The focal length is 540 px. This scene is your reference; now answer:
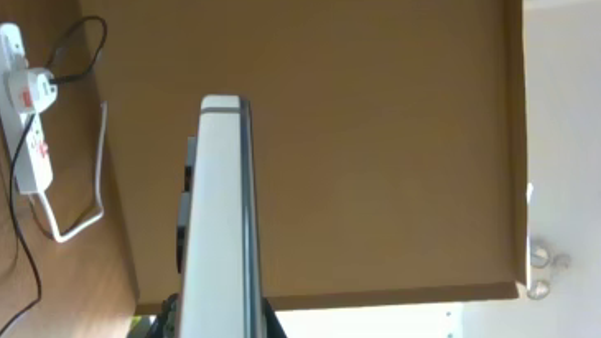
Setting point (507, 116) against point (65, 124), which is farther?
point (507, 116)

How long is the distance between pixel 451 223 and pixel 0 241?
0.83 meters

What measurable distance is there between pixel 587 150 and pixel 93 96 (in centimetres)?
263.7

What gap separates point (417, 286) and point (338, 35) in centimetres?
53.3

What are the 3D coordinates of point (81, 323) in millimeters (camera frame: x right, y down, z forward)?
(-328, 232, 778)

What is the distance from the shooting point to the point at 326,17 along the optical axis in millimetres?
972

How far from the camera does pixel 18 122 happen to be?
591 mm

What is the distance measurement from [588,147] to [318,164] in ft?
7.51

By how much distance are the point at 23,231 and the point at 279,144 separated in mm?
528

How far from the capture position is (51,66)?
76.4 centimetres

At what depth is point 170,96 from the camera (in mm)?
1002

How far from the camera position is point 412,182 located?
1.08 meters

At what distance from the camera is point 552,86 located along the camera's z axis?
8.988 ft

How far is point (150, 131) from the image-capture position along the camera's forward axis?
102.2 cm

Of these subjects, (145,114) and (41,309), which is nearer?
(41,309)

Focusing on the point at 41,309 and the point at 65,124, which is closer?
the point at 41,309

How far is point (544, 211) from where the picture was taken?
297.7 centimetres

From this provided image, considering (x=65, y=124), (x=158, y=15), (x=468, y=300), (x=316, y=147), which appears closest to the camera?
(x=65, y=124)

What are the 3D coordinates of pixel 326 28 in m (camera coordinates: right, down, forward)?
(0.046, -0.256, 0.978)

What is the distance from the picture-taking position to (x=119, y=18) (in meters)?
0.95

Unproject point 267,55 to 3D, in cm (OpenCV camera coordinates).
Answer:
(-6.3, -21.1, 98.6)

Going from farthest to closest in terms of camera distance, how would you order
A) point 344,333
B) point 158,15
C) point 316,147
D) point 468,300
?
point 344,333, point 468,300, point 316,147, point 158,15

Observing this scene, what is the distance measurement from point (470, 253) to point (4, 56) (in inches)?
36.34
